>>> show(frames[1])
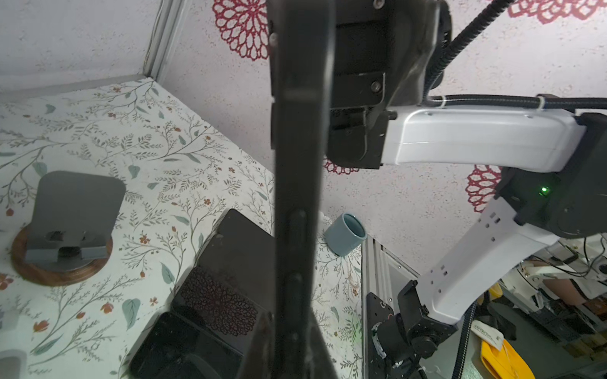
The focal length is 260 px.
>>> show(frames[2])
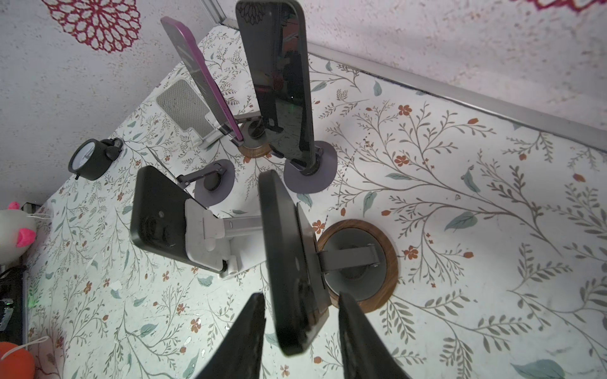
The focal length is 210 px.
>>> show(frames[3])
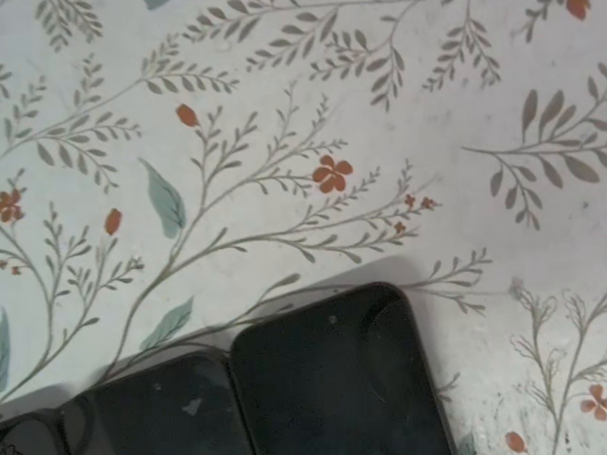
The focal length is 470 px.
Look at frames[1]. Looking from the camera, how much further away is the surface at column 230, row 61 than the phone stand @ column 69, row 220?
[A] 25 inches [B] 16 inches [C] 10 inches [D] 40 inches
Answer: [B]
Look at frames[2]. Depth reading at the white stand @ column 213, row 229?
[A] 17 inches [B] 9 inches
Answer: [B]
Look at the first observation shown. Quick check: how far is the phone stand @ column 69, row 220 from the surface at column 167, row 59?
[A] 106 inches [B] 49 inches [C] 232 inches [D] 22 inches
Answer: [D]
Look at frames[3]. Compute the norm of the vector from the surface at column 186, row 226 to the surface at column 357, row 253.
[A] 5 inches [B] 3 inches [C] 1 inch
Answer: [B]
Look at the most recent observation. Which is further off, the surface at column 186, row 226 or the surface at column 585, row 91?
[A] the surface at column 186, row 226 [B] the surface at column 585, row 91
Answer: [A]
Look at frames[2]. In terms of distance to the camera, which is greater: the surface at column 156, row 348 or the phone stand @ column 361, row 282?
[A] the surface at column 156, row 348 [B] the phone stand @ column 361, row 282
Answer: [A]
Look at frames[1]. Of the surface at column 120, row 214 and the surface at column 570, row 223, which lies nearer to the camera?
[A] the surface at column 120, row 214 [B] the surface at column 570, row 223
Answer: [B]
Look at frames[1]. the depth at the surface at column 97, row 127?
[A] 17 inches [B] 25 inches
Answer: [A]
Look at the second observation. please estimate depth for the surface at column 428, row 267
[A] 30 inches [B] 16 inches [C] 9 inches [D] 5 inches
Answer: [C]
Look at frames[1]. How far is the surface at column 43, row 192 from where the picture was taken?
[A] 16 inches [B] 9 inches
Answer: [B]
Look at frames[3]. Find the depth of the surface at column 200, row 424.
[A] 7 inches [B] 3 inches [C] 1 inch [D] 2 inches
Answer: [A]
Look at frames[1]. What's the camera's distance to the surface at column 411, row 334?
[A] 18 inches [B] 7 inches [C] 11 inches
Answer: [A]
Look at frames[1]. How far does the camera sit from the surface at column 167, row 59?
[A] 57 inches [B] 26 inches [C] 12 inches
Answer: [B]
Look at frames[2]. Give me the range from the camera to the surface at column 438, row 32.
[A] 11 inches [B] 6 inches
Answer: [A]
